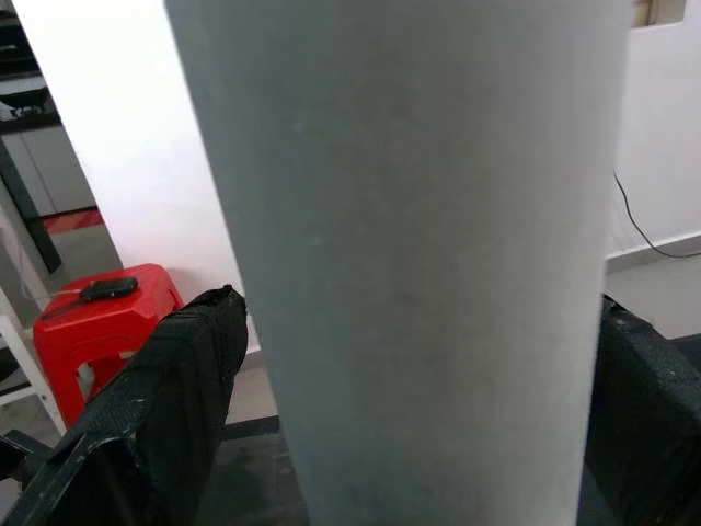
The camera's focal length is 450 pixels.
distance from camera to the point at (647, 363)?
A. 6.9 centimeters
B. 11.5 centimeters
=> A
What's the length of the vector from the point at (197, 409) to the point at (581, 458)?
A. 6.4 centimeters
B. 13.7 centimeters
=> A
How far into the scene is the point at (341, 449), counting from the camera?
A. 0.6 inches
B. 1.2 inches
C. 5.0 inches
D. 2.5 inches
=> D
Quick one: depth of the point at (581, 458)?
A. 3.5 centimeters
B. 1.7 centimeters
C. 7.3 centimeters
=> C
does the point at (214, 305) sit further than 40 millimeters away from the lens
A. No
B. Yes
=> B
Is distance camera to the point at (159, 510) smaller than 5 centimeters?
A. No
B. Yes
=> A
